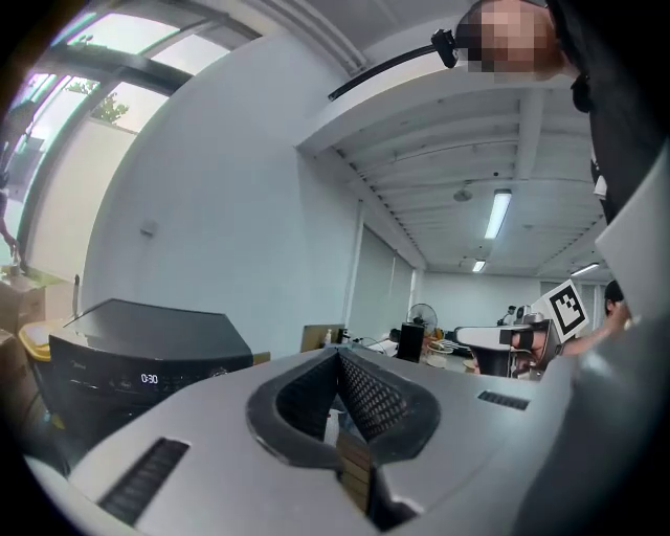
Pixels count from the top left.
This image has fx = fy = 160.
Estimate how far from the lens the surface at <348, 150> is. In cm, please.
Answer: About 153.0 centimetres.
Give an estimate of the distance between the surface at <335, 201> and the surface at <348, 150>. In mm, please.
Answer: That's roughly 621 millimetres.
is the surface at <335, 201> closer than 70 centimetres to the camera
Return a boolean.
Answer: false
